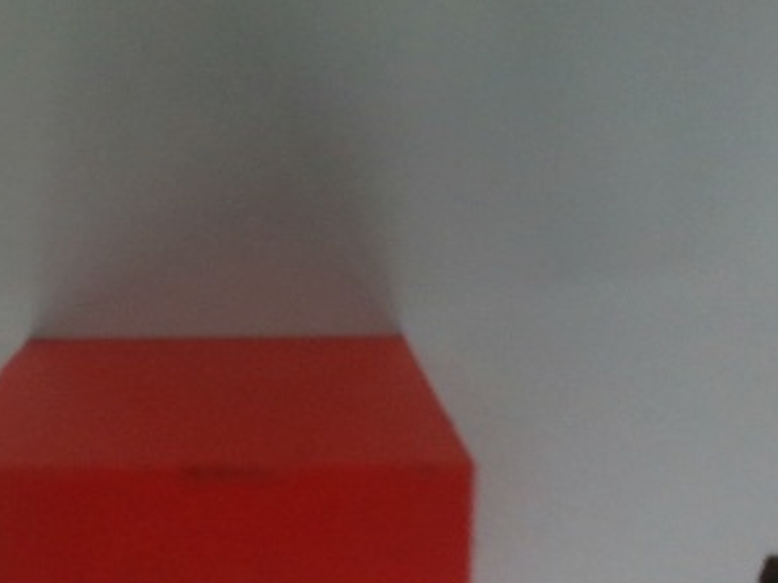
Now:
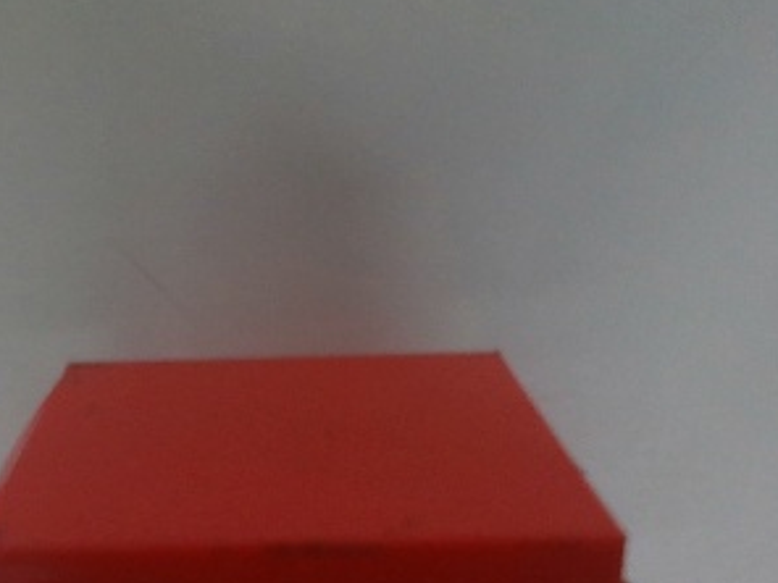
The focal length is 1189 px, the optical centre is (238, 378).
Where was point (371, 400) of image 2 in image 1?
moved
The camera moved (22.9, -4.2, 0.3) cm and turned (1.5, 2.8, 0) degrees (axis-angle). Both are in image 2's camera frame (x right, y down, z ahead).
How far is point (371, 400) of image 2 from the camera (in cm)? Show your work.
In image 1: it moved, so can't triangulate
Estimated depth ≈ 13.1 cm
